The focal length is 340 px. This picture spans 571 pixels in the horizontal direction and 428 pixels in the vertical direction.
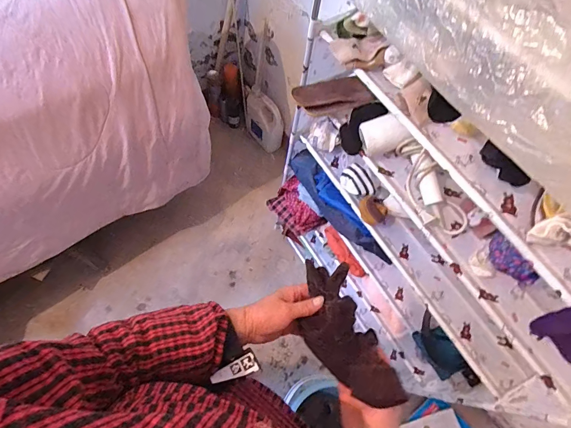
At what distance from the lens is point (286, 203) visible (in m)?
1.180

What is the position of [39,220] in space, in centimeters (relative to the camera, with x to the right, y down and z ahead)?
(-73.7, 2.0, 93.1)

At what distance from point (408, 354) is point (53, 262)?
1224 mm

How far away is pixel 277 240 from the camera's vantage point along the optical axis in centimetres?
156.8

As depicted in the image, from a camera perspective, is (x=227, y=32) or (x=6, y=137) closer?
(x=6, y=137)

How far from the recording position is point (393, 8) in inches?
17.90

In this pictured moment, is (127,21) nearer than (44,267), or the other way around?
(127,21)

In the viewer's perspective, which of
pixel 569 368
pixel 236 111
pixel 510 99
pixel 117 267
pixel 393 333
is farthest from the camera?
pixel 236 111

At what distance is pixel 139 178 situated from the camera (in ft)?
3.470

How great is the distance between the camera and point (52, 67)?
74.0 cm

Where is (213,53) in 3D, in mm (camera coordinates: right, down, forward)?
(-350, -771, 1585)

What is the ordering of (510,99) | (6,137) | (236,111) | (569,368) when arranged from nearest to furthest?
(510,99) → (569,368) → (6,137) → (236,111)

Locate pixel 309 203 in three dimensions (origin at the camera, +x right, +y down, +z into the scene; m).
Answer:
(0.071, -0.032, 1.082)

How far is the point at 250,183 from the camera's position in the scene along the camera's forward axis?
5.861 ft

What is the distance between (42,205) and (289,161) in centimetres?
74.0

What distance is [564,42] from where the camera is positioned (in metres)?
0.369

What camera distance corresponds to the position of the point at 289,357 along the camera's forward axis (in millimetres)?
1349

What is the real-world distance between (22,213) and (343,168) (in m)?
0.900

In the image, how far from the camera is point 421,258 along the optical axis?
32.85 inches

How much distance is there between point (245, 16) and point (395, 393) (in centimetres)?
157.6

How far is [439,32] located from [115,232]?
47.42 inches

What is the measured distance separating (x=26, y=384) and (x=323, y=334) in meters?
0.327

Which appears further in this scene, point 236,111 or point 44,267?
point 236,111
